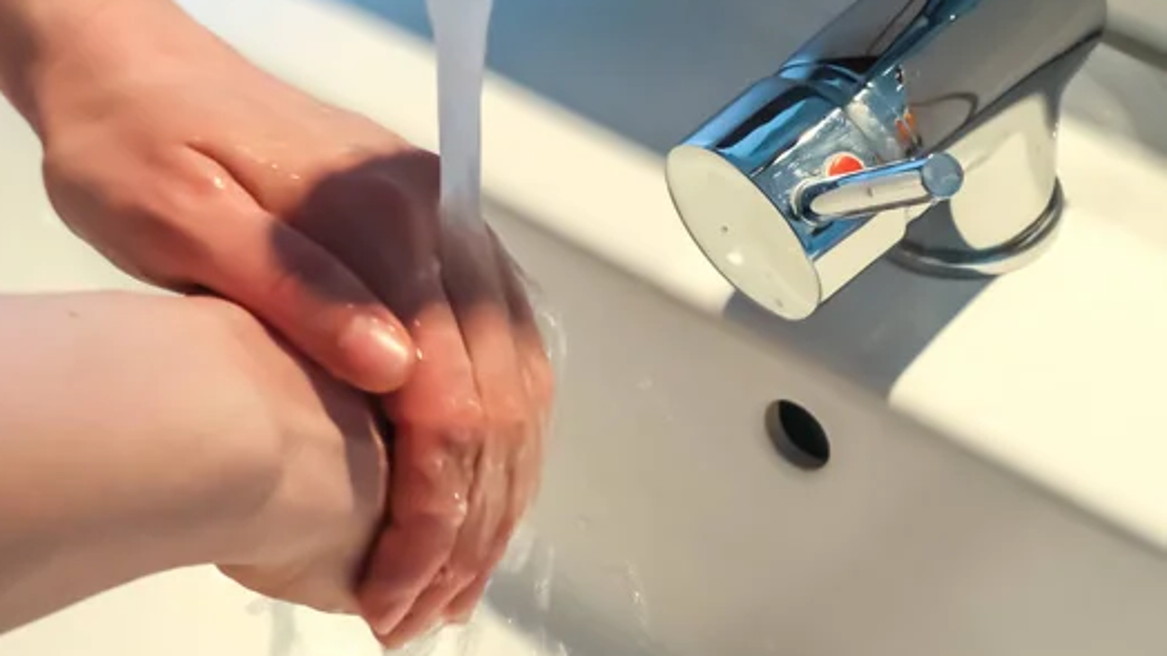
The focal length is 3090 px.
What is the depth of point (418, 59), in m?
0.816
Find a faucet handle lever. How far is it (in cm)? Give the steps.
Position in the image: (880, 188)
Endpoints: (795, 206), (962, 172)
Size in the image = √((962 − 795)² + (206 − 172)²) = 170 px
Actual size ≈ 3.7 cm
Depth = focal length × actual size ÷ size in the image = 3090 × 3.7 ÷ 170 = 67.3 cm
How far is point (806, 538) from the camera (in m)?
0.781
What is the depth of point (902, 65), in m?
0.696
